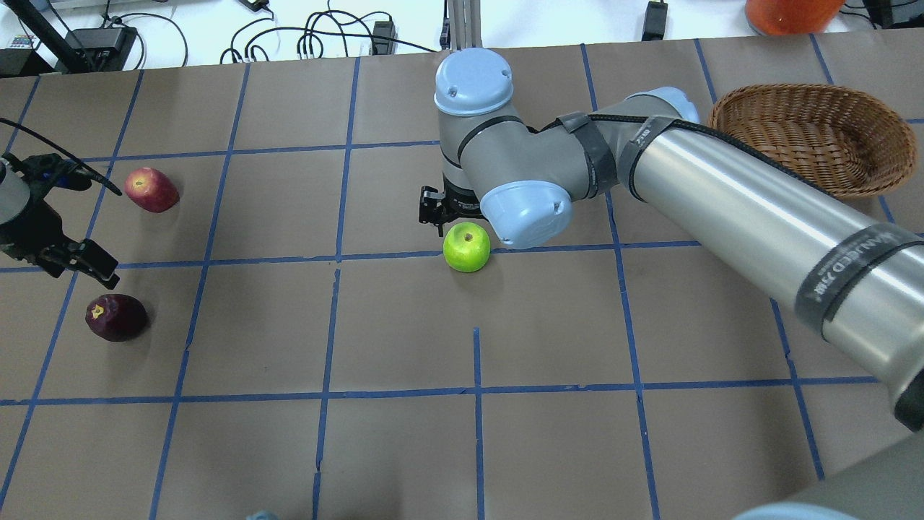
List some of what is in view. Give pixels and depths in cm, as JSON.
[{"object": "black power adapter", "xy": [386, 29], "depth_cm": 119.7}, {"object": "orange plastic bucket", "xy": [766, 17], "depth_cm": 111.8}]
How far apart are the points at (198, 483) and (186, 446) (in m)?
0.059
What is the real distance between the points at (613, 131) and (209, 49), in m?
1.150
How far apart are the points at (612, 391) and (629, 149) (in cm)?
44.8
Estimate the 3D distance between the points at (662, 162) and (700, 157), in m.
0.035
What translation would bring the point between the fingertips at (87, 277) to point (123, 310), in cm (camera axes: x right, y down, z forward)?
0.9, 5.4, 6.3
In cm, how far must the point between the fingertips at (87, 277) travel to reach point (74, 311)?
20.1
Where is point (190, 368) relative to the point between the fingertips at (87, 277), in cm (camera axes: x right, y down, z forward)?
10.1, 15.3, 9.2
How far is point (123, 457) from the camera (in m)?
0.770
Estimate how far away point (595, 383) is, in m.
0.779
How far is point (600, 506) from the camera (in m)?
0.711
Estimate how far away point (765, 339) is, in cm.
79.7
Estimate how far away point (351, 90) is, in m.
1.049
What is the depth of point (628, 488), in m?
0.717
